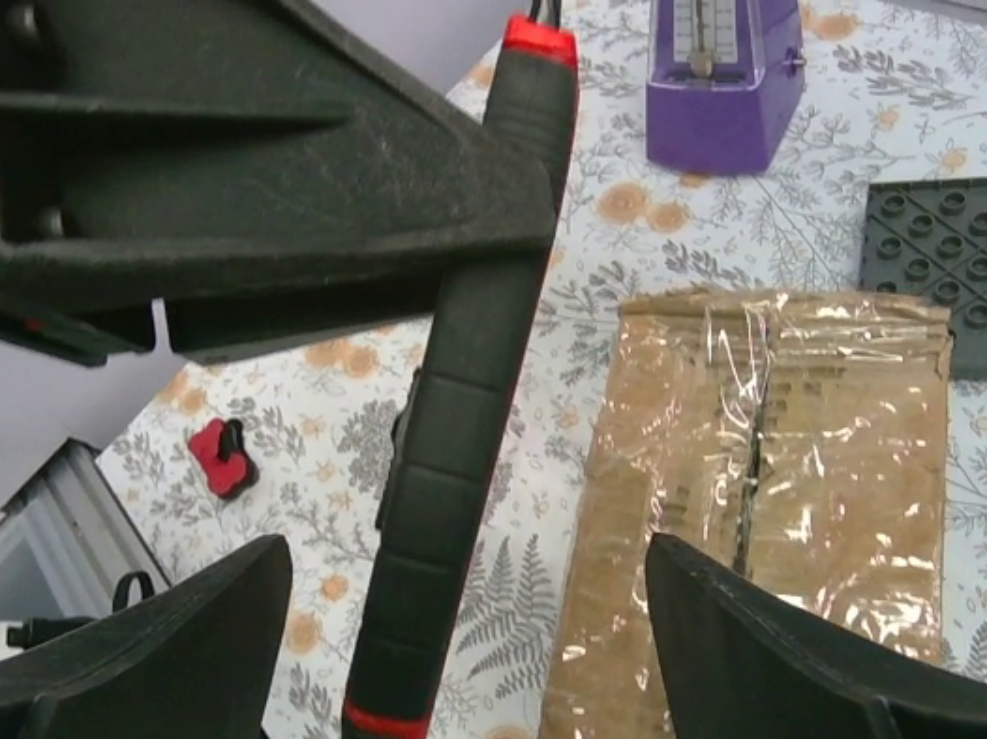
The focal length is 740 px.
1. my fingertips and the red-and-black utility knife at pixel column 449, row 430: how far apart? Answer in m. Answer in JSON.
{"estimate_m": 0.036}
